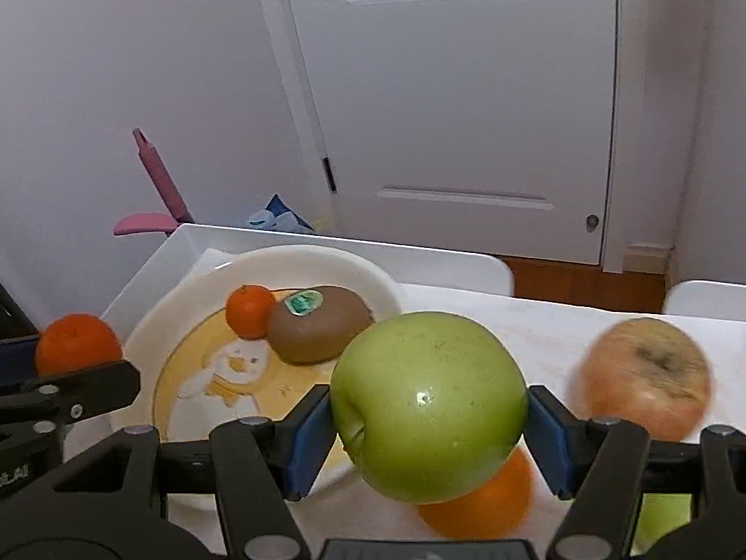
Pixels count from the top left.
Operator: Is the green apple seen at (430, 405) too wide to fit in the gripper, which opens to 3 inches?
Robot: no
Operator: Does moving the green apple seen at (430, 405) to where the plate seen at (148, 330) is mean moving it farther from the camera or closer to the camera?
Robot: farther
Operator: to bring the red-yellow apple seen at (645, 376) to the green apple seen at (430, 405), closer to camera or farther from camera?
Robot: closer
Operator: left or right: which way does the plate seen at (148, 330) go to reach the green apple seen at (430, 405)?
Robot: right
Operator: Left or right: which way does the green apple seen at (430, 405) travel to reach the red-yellow apple seen at (645, 376) in this shot?
Robot: right
